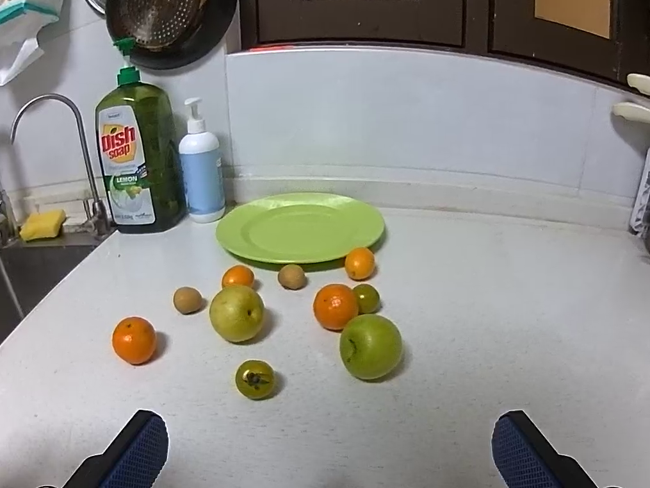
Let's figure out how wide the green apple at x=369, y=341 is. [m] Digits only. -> 0.047
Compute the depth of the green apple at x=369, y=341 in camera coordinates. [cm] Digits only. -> 28.6
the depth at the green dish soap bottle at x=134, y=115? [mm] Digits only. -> 448
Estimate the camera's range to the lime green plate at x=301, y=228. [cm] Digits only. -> 53.6
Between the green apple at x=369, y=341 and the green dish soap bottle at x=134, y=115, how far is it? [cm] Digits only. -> 43.4
